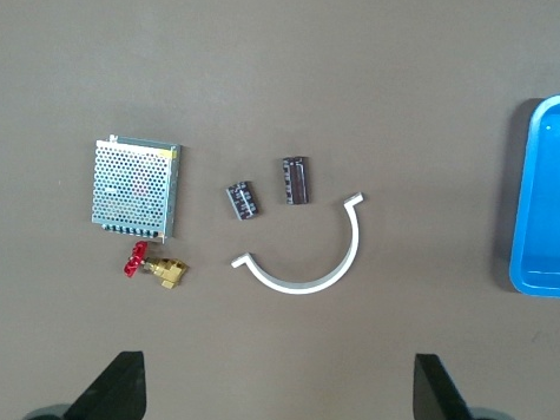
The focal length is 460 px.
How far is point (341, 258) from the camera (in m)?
0.64
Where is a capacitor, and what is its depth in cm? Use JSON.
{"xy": [295, 165], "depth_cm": 60.0}
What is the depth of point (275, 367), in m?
0.67
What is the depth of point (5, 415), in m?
0.69
